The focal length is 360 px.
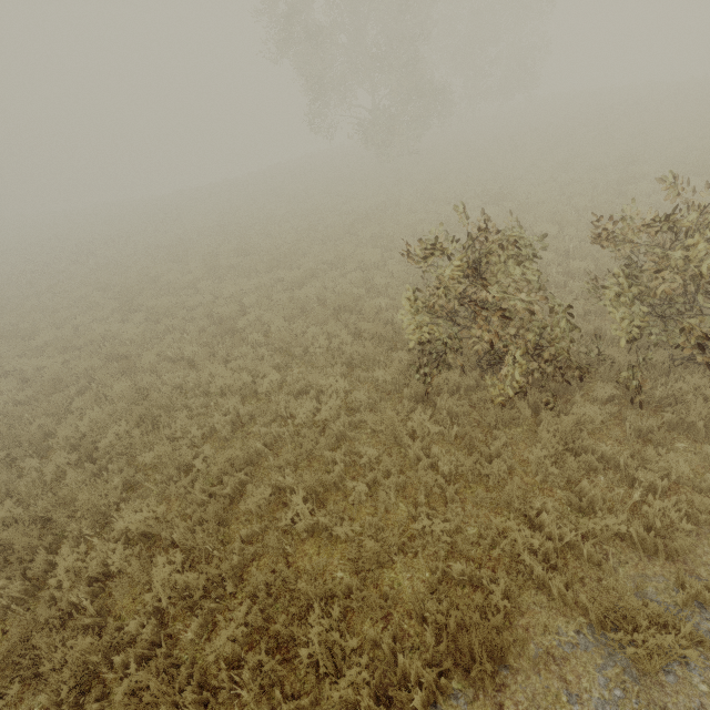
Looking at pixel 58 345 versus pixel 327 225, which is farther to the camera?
pixel 327 225

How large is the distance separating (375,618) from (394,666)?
436 mm

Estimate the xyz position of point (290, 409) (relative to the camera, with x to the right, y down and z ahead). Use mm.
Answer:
(-1211, 1025, 6625)

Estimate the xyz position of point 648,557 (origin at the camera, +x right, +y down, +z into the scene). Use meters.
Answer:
(3.28, 2.26, 3.96)

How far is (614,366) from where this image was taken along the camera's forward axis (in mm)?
5902

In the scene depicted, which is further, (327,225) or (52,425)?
(327,225)

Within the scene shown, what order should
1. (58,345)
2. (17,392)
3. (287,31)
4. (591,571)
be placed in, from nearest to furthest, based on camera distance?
(591,571), (17,392), (58,345), (287,31)

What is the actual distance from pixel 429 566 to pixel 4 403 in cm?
1165

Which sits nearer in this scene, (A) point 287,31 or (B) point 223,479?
(B) point 223,479

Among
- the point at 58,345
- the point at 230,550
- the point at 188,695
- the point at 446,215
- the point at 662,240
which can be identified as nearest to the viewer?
the point at 188,695

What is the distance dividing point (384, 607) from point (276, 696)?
4.36ft

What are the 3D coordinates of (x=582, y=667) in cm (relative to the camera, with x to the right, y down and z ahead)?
(212, 290, 330)

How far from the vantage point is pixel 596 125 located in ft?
65.7

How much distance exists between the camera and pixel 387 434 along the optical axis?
231 inches

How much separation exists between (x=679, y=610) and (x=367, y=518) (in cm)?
329

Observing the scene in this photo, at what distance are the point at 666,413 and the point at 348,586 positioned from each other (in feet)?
16.3

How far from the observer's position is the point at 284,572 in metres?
4.29

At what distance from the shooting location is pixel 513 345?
530 centimetres

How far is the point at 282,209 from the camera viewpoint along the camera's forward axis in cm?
1986

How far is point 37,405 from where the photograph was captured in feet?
29.5

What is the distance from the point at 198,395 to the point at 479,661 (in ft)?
22.8

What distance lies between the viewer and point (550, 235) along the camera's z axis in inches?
404

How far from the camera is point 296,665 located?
3.87 m
